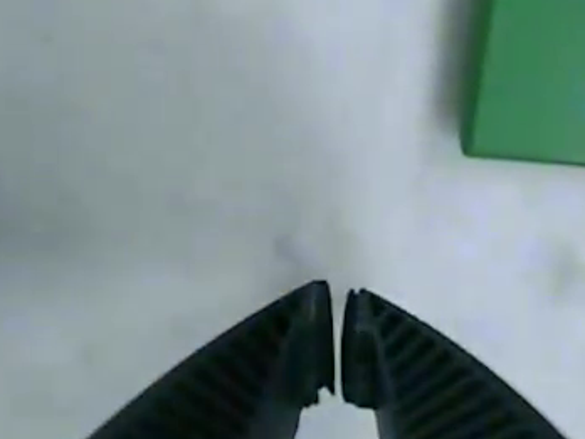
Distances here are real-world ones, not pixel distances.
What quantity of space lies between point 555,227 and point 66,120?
79 millimetres

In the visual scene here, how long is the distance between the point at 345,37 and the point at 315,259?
37mm

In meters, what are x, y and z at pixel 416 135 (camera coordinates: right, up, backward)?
(0.019, 0.013, -0.116)

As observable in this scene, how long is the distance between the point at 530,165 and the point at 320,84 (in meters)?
0.04

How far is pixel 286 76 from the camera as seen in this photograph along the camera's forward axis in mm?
114

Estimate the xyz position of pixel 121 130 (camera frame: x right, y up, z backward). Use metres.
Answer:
(-0.026, 0.014, -0.120)

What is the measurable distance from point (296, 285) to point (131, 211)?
29 millimetres

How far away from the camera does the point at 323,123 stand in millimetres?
116

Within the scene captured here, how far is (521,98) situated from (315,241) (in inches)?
1.62

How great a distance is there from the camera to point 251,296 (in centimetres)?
12.9

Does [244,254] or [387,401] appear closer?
[387,401]

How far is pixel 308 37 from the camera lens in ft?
0.37

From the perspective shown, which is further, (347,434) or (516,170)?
(347,434)

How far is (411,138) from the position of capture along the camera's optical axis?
0.12 meters

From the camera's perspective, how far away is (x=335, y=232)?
0.12m

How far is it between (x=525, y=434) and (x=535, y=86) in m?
0.05

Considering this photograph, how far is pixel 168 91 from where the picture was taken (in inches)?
4.61

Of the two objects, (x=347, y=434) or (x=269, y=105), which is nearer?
(x=269, y=105)

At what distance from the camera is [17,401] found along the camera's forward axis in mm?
142

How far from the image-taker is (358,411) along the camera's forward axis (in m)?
0.14

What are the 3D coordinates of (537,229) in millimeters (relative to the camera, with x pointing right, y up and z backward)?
(40, -2, -119)
